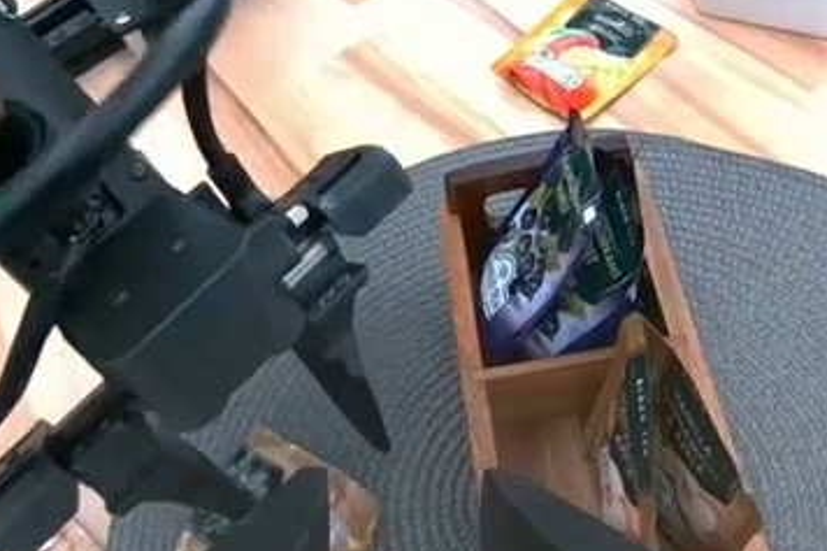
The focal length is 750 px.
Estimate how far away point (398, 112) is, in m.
0.411
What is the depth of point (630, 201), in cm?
24.7
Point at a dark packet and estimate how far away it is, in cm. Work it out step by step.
Location: (544, 235)
Edges: (484, 331), (592, 160)
Size in pixels = sqrt((592 - 484)**2 + (331 - 160)**2) = 202 px
Actual size ~ 6.8 cm
Distance from the camera = focal length * actual size / size in pixels = 750 * 6.8 / 202 = 25.2 cm
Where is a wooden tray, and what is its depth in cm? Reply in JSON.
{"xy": [528, 398], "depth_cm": 27.1}
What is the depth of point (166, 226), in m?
0.198
